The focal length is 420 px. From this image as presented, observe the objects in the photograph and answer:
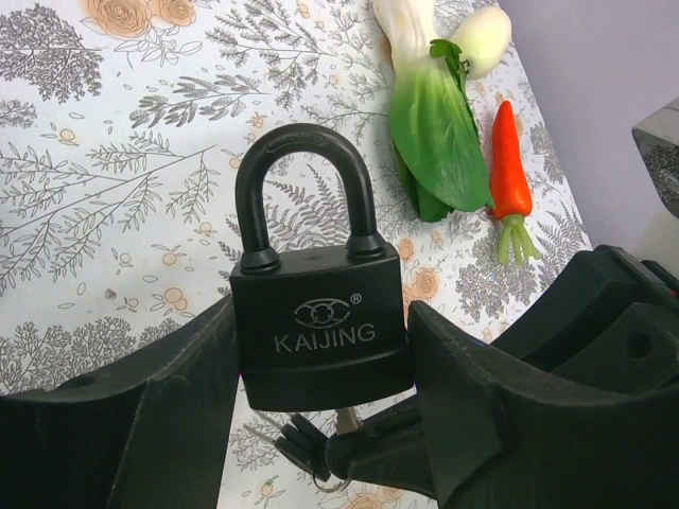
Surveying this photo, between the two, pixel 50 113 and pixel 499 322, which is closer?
pixel 50 113

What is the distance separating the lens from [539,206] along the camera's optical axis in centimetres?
52.9

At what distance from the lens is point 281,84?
0.347 meters

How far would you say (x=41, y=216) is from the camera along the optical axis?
0.785ft

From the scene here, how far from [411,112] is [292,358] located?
29.8 cm

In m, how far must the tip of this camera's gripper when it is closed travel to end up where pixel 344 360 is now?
0.025

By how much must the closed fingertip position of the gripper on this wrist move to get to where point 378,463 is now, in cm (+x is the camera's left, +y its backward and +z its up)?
(-1.9, -1.0, -6.1)

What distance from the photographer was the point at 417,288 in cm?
38.9

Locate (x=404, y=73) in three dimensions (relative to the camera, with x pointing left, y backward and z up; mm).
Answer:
(-69, -386, 172)

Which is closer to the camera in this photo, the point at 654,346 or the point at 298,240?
the point at 654,346

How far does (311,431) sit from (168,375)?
4.95 inches

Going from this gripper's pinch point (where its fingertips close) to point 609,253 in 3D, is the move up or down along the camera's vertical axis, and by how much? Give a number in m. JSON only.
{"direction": "up", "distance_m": 0.020}

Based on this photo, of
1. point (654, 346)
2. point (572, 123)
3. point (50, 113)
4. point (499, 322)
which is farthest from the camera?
point (572, 123)

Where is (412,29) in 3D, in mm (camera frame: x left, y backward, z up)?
(-75, -381, 212)

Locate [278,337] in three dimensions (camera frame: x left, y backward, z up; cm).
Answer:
(1.6, -12.8, -2.4)

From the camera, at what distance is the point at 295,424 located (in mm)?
191

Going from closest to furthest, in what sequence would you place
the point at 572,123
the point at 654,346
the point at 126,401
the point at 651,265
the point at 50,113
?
the point at 126,401 → the point at 654,346 → the point at 651,265 → the point at 50,113 → the point at 572,123

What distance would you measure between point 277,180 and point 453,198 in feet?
0.488

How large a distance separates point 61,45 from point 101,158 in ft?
0.250

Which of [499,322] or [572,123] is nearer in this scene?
[499,322]

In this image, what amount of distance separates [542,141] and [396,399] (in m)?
0.422

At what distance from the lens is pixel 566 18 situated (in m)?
0.544

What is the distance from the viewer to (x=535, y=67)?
588 mm

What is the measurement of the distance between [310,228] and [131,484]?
277 mm

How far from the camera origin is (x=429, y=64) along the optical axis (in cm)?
37.2

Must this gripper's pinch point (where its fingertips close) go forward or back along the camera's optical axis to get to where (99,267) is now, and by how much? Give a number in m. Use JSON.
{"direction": "forward", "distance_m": 0.101}

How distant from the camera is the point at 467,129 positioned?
0.372 m
